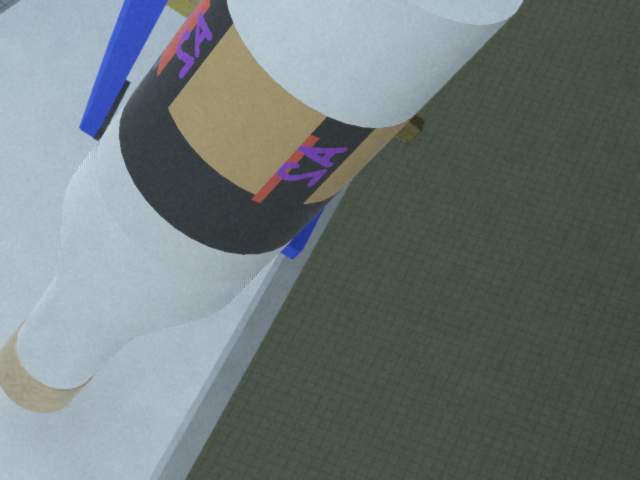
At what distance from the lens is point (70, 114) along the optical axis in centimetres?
58.4

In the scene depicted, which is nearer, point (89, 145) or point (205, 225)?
point (205, 225)

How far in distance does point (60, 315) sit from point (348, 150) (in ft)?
0.436

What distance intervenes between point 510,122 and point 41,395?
51.57 inches

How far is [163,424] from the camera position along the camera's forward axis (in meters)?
0.489

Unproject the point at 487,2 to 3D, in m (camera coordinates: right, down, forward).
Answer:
(0.038, -0.054, 0.312)

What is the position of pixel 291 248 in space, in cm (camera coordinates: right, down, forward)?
(-0.8, 0.2, 40.1)

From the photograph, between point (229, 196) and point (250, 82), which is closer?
point (250, 82)

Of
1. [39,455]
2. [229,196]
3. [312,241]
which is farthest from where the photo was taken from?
[312,241]

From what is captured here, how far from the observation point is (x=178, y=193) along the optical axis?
1.162 ft

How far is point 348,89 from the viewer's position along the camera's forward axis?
317mm

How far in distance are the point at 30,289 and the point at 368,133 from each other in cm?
23.5

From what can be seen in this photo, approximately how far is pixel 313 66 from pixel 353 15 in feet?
0.059

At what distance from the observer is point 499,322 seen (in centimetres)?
152.2

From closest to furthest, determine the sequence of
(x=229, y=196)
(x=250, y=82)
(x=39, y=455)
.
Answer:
(x=250, y=82), (x=229, y=196), (x=39, y=455)

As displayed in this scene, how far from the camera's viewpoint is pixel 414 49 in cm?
30.7

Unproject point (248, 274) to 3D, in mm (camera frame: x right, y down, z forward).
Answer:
(-20, 10, 385)

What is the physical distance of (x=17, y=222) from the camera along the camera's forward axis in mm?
548

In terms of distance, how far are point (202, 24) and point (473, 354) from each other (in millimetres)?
1191

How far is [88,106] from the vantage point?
39.0 centimetres

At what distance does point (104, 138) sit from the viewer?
14.99 inches

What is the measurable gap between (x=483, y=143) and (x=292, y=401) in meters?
0.432

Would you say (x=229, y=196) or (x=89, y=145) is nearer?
(x=229, y=196)
